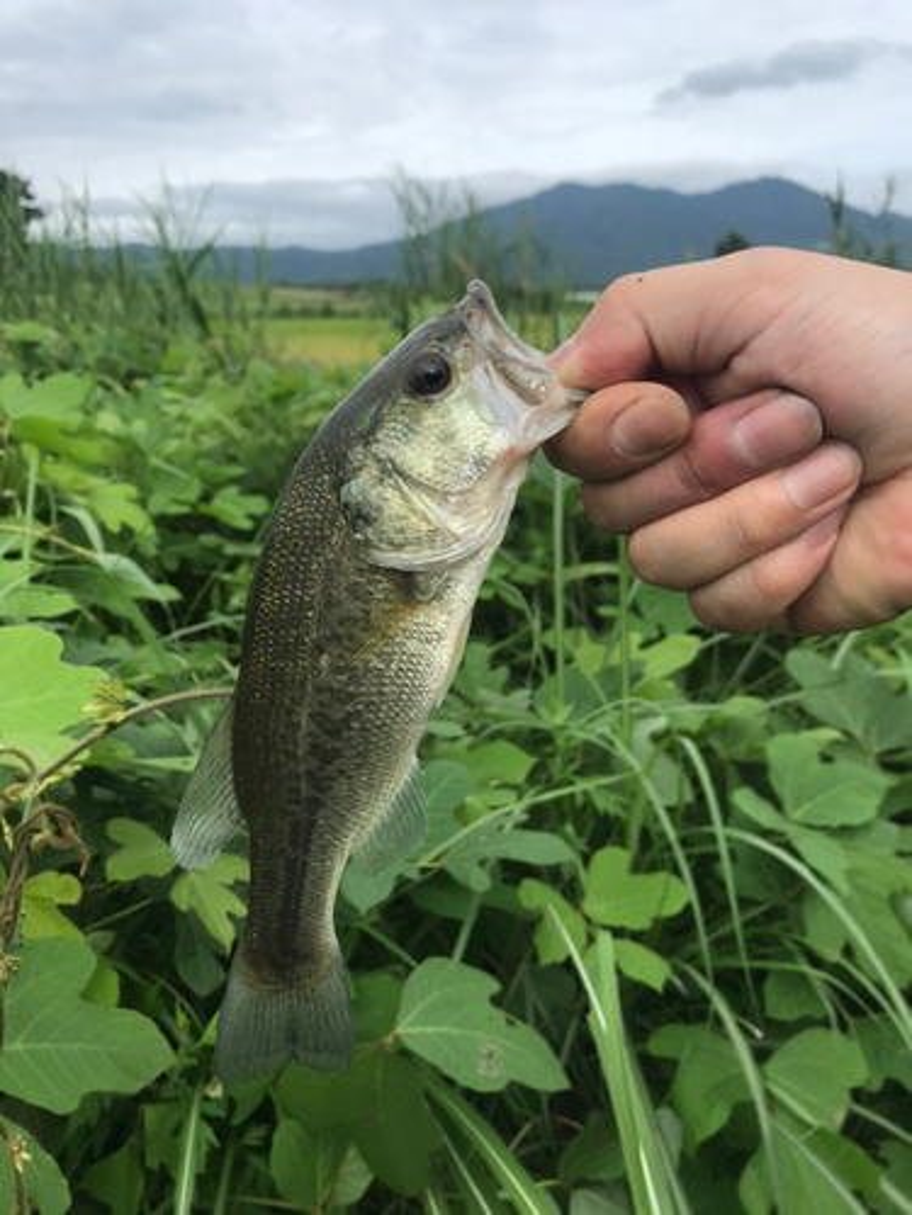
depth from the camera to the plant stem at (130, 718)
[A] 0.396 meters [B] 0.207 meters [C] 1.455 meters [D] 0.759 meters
[A]
